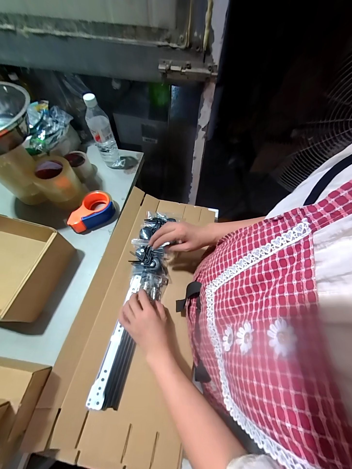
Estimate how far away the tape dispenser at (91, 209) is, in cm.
57.9
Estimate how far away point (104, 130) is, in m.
0.59
